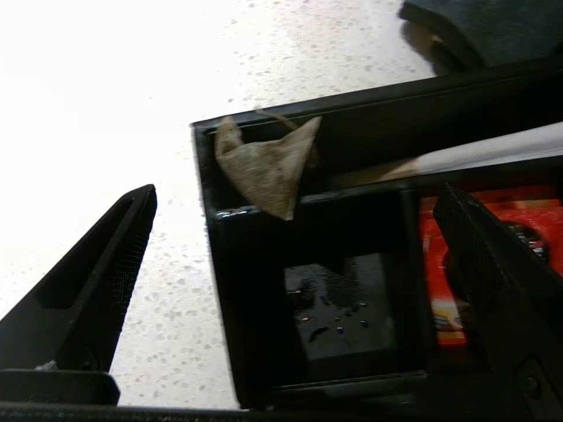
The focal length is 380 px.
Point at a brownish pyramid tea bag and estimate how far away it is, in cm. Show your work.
Position in the image: (267, 167)
Opposite edges: (216, 158), (304, 168)
Apparent size = √((304 - 216)² + (168 - 158)²) = 89 px
Actual size ≈ 3.4 cm
Distance = focal length · actual size / apparent size = 380 · 3.4 / 89 = 14.5 cm
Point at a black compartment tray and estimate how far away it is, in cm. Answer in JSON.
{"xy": [220, 264], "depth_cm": 15.4}
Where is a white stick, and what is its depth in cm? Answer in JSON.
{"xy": [524, 144], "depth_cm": 14.7}
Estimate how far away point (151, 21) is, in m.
0.276
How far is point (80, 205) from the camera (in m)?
0.255
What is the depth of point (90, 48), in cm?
27.9
